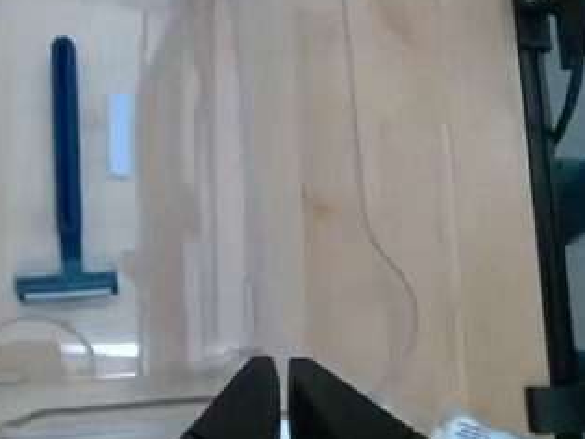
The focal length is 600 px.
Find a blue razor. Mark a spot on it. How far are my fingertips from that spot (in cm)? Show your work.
Where the fingertips would meet: at (284, 390), depth ≈ 11.0 cm
Blue razor: at (62, 169), depth ≈ 25.7 cm
Ahead = object depth - fingertip depth = 25.7 - 11.0 = 14.7 cm
Right of the fingertips ≈ -8.2 cm
Down from the fingertips ≈ -6.9 cm
Distance = √(ahead² + right² + down²) = √(14.7² + (-8.2)² + (-6.9)²) = 18.2 cm
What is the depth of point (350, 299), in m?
0.30
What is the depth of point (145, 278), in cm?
27.0
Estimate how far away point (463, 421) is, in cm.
29.2
